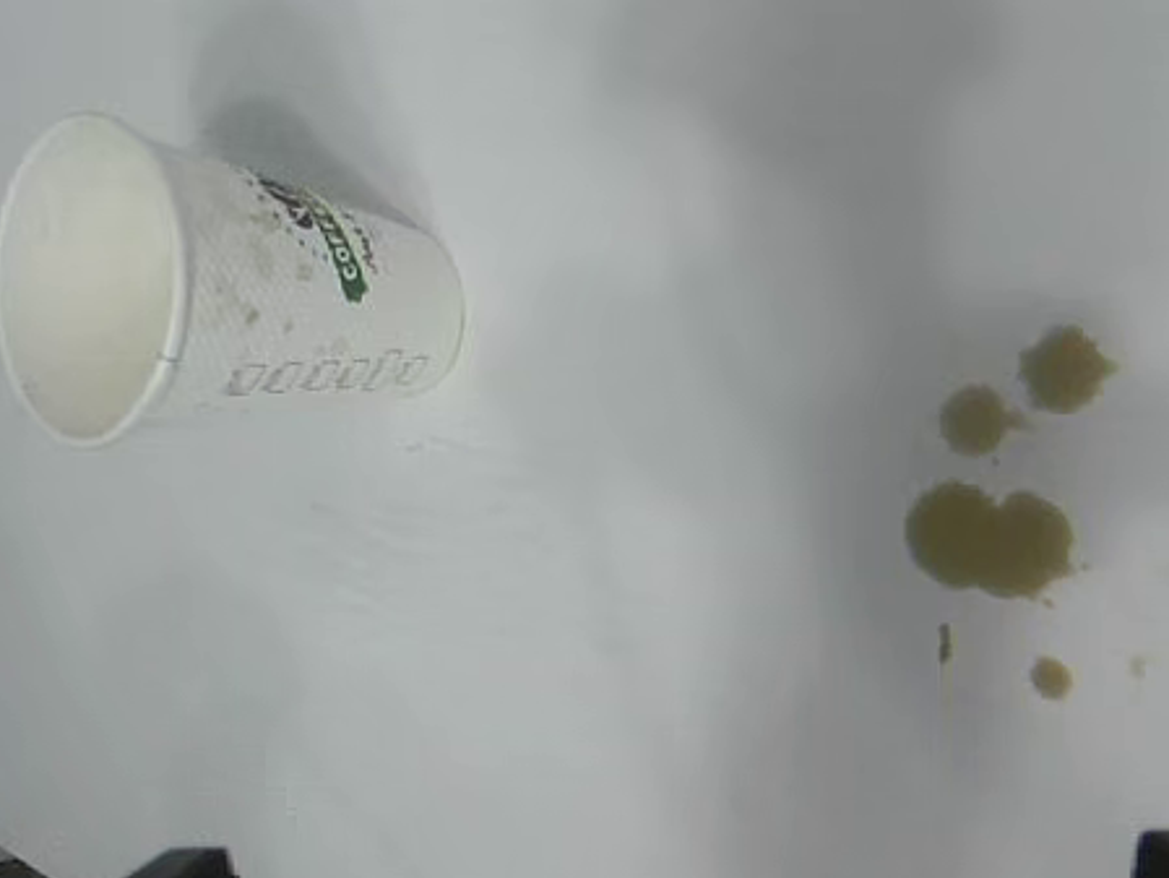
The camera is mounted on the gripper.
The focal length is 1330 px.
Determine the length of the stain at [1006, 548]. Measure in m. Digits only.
0.040
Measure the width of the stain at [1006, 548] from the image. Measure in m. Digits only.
0.021
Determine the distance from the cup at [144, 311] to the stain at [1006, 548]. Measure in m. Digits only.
0.218
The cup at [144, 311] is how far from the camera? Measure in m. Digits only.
0.328
